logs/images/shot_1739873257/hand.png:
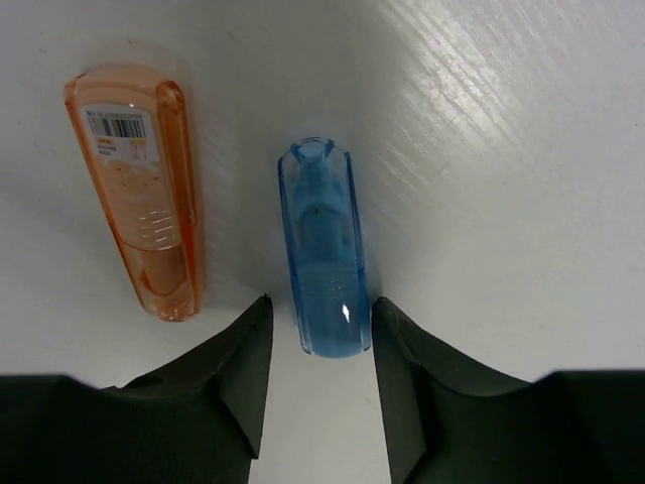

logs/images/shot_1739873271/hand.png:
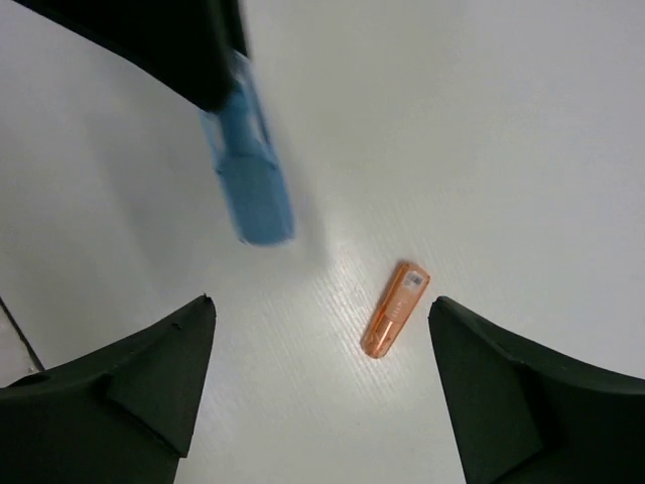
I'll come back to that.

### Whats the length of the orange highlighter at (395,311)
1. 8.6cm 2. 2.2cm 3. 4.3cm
1

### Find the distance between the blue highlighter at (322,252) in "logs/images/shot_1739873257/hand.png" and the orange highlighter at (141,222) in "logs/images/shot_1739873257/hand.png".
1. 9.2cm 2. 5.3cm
2

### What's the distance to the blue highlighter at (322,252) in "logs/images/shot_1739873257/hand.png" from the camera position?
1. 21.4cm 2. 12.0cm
2

